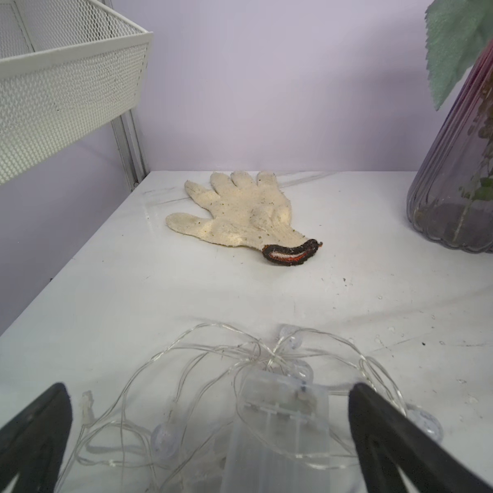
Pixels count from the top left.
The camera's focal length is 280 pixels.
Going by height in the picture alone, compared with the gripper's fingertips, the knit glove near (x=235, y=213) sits higher.
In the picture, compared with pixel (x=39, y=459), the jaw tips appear higher.
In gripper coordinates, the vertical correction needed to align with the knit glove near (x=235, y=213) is 38 millimeters down.
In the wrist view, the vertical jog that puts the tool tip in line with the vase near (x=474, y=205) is 7 millimeters up.
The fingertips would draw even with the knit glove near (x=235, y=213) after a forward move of 264 millimeters.
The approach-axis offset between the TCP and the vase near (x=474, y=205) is 165 millimeters.
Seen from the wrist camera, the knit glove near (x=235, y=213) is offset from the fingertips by 27 millimeters right.
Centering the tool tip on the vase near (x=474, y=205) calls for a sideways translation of 226 millimeters right.
